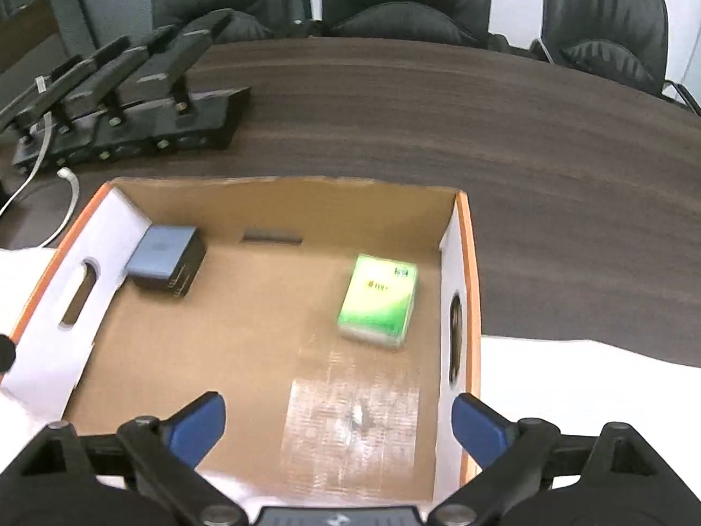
Placing ten identical items end to end, which would make the shorter row: ten of the cardboard box located at [334, 418] or the green packet located at [379, 299]? Answer: The green packet
If you wanted to hide one of these under the other, which would go underneath, the cardboard box located at [334, 418] or the green packet located at [379, 299]? Answer: The green packet
